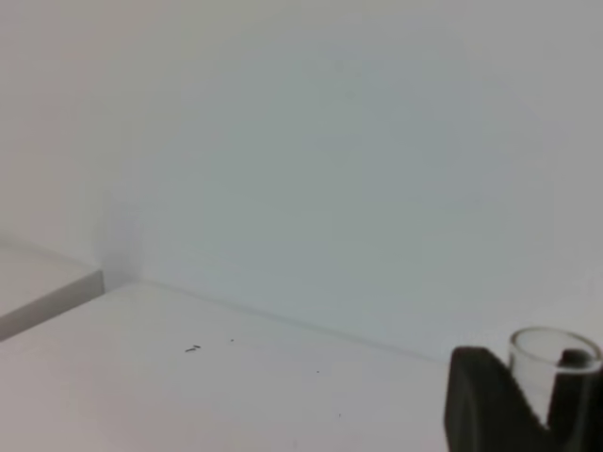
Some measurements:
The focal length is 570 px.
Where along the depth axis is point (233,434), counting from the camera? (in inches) approx. 12.5 inches
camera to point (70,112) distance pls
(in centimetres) approx. 51.6 centimetres
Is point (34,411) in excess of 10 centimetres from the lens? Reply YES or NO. YES
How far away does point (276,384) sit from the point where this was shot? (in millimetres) approx. 359 millimetres
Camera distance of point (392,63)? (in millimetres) approx. 364 millimetres
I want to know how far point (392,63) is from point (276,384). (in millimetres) approx. 215 millimetres
